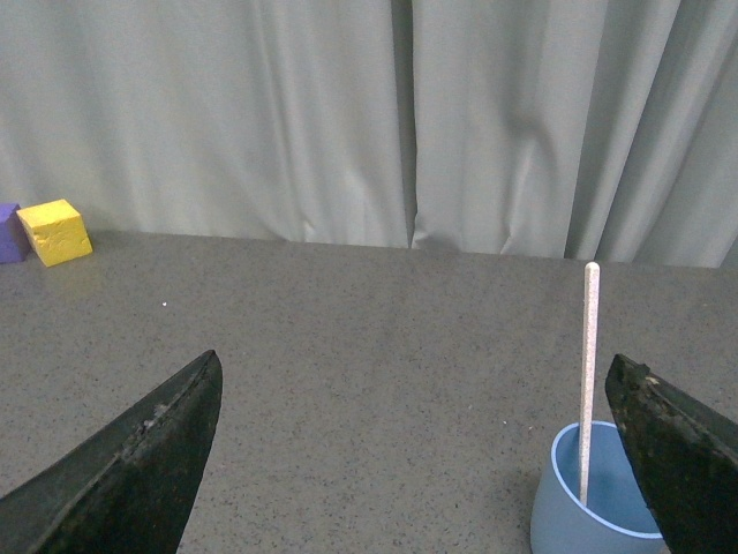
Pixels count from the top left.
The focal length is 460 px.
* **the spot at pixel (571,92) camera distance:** 551 mm
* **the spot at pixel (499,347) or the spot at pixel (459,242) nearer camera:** The spot at pixel (499,347)
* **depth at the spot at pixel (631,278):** 669 mm
